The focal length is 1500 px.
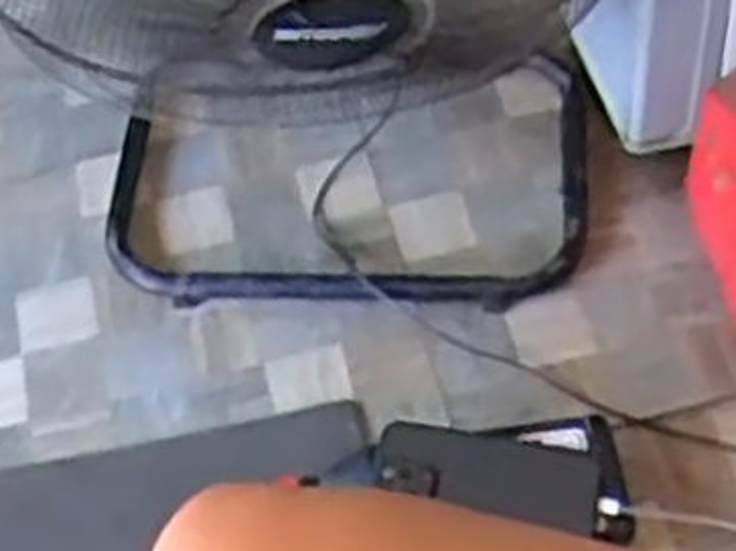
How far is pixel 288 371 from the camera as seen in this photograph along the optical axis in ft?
4.146

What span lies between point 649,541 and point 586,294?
229 mm

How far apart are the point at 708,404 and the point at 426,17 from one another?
406mm

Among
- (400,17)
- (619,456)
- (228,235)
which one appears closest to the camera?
(400,17)

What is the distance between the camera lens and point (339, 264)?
1.311 m

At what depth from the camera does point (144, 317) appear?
1.302 m

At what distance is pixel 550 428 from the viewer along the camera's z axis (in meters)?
1.158

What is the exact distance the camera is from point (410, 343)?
1.262 meters

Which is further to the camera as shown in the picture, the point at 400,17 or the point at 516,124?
the point at 516,124

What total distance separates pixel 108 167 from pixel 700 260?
1.792 feet

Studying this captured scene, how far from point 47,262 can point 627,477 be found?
54.8cm

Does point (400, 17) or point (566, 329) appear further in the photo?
point (566, 329)

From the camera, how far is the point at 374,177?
4.488ft

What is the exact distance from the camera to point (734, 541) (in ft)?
3.611

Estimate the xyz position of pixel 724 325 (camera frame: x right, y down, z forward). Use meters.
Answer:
(0.299, 0.041, 1.254)

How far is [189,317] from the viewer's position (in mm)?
1293

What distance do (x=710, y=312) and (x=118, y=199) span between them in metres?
0.521

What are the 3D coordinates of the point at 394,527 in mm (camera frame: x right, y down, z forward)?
(10, 92, 556)

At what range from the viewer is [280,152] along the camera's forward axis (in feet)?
4.672

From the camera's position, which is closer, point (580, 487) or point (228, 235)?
point (580, 487)

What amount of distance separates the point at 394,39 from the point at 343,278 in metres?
0.287

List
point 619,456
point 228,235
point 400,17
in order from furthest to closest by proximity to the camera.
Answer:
point 228,235 > point 619,456 > point 400,17

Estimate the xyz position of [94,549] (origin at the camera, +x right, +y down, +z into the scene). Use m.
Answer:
(-0.216, 0.217, 1.206)
